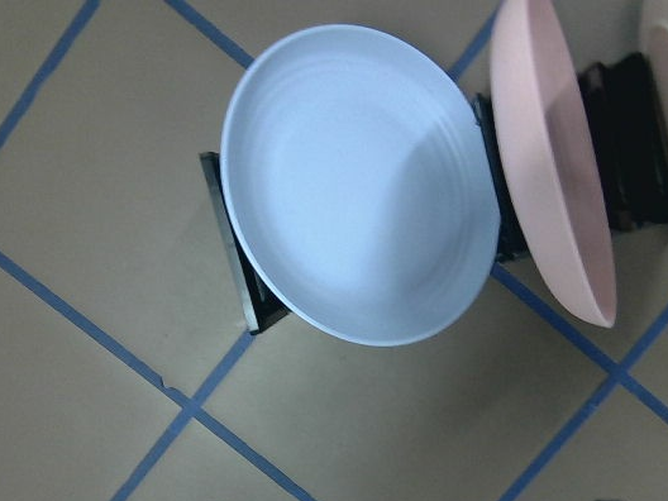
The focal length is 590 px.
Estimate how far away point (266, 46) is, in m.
0.431
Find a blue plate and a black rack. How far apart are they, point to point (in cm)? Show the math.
Blue plate: at (358, 191), depth ≈ 39.5 cm
Black rack: at (234, 266), depth ≈ 37.7 cm
Difference across the image ≈ 9.5 cm
Depth difference = 39.5 - 37.7 = 1.8 cm
Distance = √(difference across the image² + depth difference²) = √(9.5² + 1.8²) = 9.7 cm
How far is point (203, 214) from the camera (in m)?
0.448
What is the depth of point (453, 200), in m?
0.402
